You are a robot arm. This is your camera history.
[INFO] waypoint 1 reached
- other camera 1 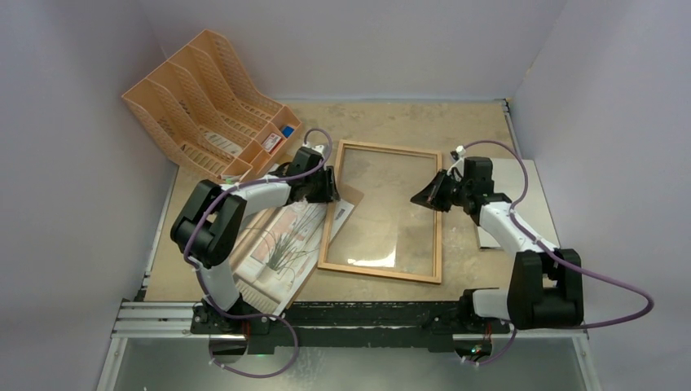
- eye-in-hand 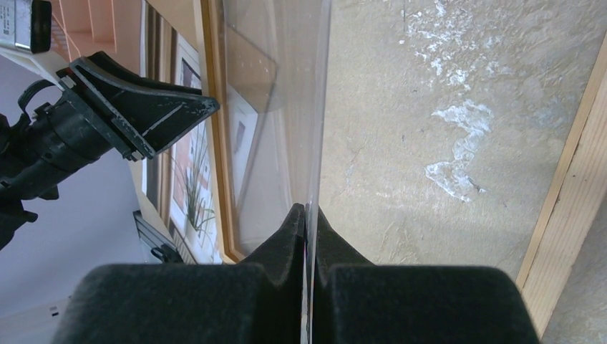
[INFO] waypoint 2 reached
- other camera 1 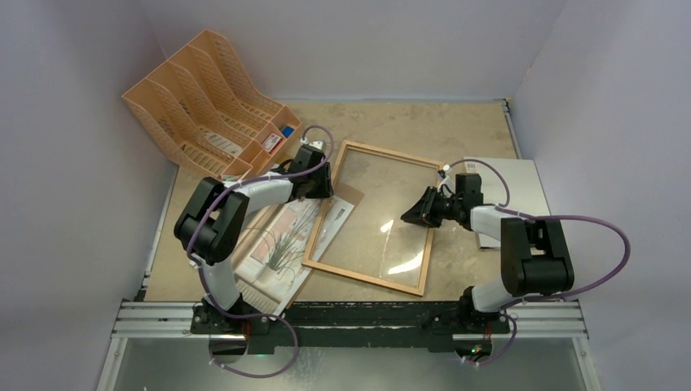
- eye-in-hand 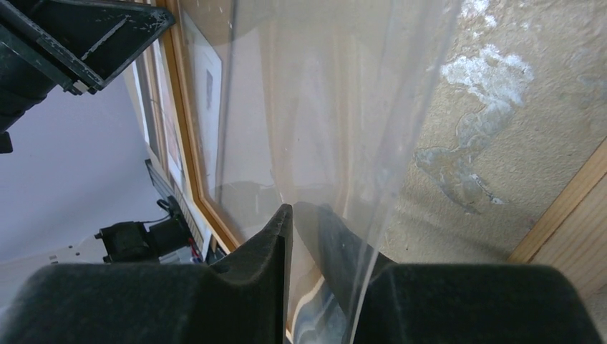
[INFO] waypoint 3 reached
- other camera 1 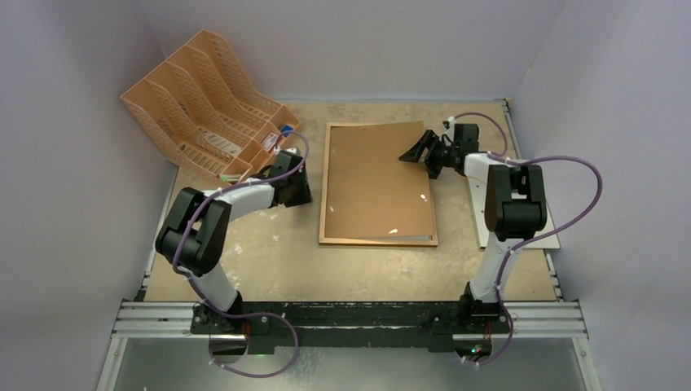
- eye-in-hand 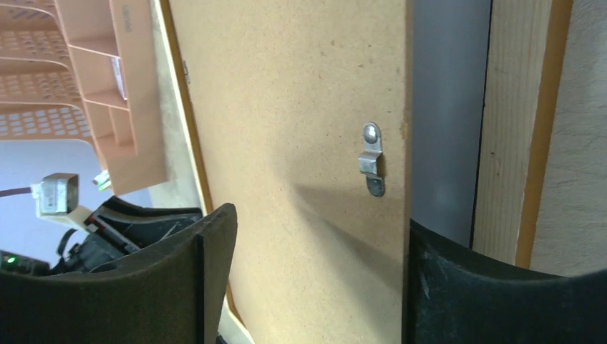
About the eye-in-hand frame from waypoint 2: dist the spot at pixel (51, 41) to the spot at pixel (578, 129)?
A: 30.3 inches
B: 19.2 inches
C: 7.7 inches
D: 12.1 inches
D: 12.1 inches
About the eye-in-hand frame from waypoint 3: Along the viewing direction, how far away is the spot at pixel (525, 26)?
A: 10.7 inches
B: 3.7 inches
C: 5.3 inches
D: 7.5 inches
B: 3.7 inches
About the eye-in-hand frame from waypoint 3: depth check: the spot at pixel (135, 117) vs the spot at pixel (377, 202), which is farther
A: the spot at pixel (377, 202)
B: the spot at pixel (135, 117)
B: the spot at pixel (135, 117)
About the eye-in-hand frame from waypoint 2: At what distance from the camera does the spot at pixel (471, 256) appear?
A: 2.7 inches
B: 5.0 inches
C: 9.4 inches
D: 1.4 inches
B: 5.0 inches
